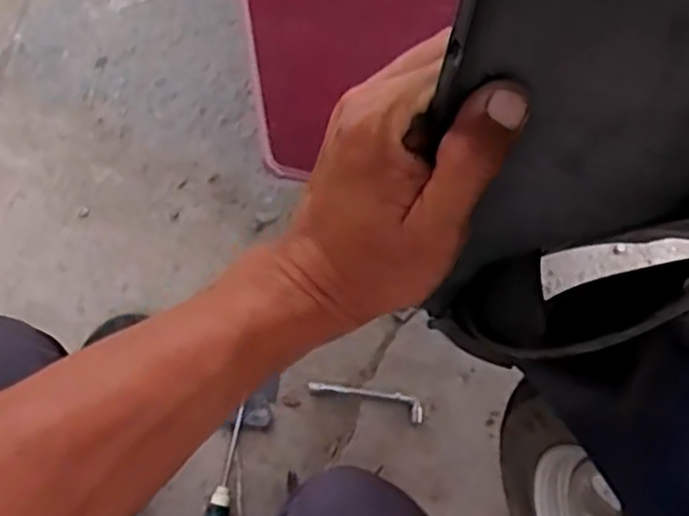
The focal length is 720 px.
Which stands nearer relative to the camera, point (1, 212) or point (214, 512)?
point (214, 512)

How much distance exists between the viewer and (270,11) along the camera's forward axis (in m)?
0.680

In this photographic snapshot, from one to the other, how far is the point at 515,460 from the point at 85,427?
0.523 meters

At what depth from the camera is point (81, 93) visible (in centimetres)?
98.6

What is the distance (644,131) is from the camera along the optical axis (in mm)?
265

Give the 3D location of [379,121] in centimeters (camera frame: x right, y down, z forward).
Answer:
(1.3, -5.0, 26.1)

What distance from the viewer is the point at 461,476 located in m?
0.818

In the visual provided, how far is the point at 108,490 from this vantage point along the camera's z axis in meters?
0.287

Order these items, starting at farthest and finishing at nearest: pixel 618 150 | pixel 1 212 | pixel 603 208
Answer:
pixel 1 212, pixel 603 208, pixel 618 150

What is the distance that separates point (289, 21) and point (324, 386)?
0.420 metres

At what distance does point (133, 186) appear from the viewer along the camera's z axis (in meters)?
0.958

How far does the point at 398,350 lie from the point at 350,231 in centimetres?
61.2

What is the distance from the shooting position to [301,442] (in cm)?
83.9

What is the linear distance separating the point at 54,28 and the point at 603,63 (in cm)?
93.8

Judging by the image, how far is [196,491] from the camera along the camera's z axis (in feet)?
2.630

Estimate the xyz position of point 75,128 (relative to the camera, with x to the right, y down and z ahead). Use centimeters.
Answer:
(-36.7, -17.8, 96.8)

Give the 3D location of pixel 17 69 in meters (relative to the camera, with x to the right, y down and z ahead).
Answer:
(-0.465, -0.268, 1.002)

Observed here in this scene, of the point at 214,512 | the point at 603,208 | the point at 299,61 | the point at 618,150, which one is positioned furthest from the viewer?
the point at 214,512

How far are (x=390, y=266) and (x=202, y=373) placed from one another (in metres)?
0.088

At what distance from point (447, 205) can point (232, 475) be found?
0.632 meters

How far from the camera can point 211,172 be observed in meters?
0.974

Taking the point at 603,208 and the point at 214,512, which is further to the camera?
the point at 214,512

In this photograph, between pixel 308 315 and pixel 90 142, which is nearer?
pixel 308 315
